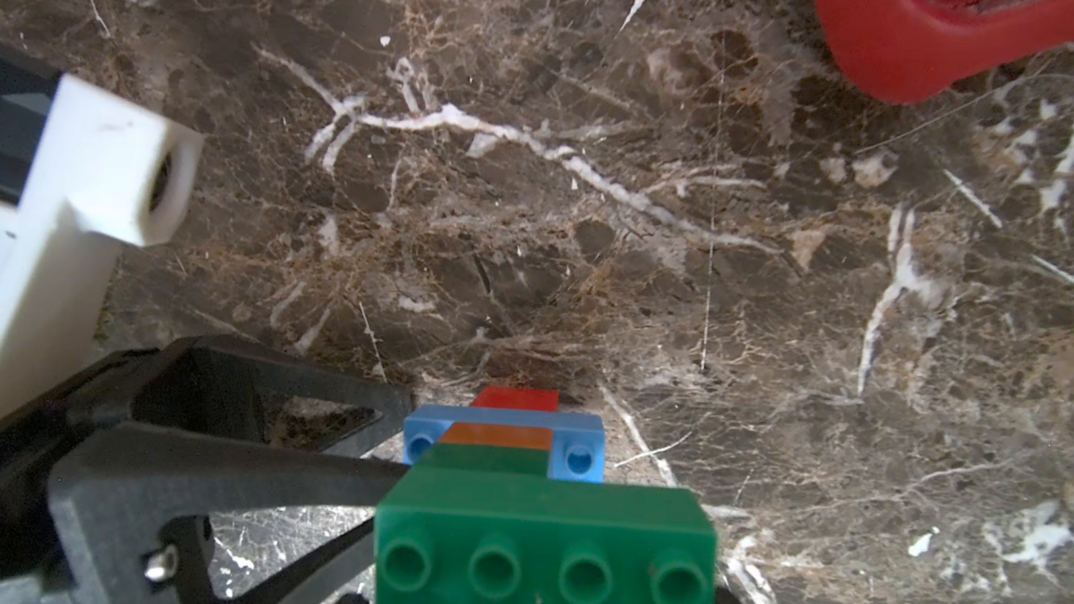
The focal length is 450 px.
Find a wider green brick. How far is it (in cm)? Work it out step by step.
Pixel: (539, 580)
Edge pixels: (376, 566), (713, 600)
Span in pixels = √((713 - 376)² + (600 - 566)²) = 339 px
Actual span ≈ 6.0 cm
Depth = focal length × actual span / span in pixels = 450 × 6.0 / 339 = 8.0 cm
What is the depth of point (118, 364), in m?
0.149
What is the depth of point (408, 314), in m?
0.199
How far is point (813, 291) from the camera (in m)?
0.186
